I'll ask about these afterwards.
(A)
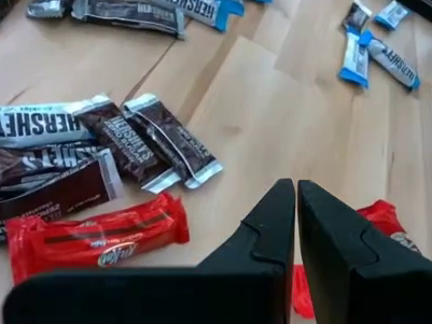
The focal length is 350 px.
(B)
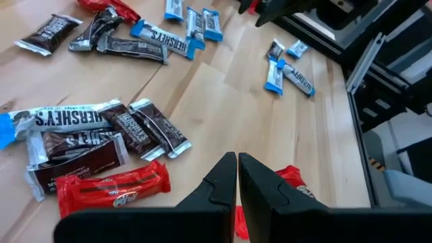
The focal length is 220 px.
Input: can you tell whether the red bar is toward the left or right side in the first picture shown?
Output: Left
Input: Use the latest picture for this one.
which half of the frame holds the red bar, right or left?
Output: Left
